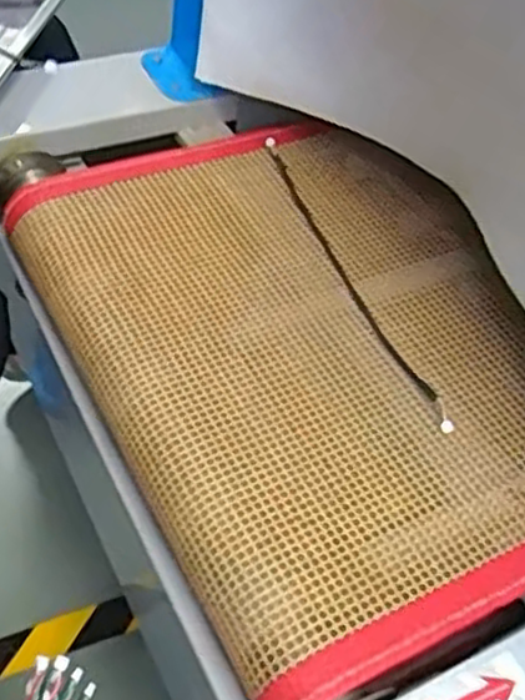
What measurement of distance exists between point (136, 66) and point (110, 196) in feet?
0.521

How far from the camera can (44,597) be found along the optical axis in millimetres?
985

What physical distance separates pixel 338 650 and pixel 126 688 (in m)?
0.618

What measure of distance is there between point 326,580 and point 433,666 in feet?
0.206

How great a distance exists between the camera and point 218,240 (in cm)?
58.6

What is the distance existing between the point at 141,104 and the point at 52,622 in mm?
600

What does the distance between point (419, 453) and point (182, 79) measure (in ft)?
1.220

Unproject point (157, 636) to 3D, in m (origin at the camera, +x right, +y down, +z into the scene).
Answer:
(-0.116, 0.314, 0.937)

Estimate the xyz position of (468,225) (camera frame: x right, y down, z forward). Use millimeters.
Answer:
(134, -82, 554)

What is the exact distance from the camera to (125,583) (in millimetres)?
964

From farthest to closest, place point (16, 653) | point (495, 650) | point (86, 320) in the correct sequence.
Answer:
1. point (16, 653)
2. point (86, 320)
3. point (495, 650)

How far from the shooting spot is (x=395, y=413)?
0.504 m

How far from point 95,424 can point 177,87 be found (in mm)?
302

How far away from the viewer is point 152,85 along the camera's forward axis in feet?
2.219

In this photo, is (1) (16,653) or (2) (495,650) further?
(1) (16,653)

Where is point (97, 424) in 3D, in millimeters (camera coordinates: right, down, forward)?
(-103, 47, 525)

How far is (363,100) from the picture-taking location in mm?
561

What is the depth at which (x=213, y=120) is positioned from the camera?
0.685 m

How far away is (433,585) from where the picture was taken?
43.5cm

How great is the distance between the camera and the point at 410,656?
407 mm

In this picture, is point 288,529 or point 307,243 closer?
point 288,529

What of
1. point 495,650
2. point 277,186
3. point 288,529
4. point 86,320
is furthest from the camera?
point 277,186
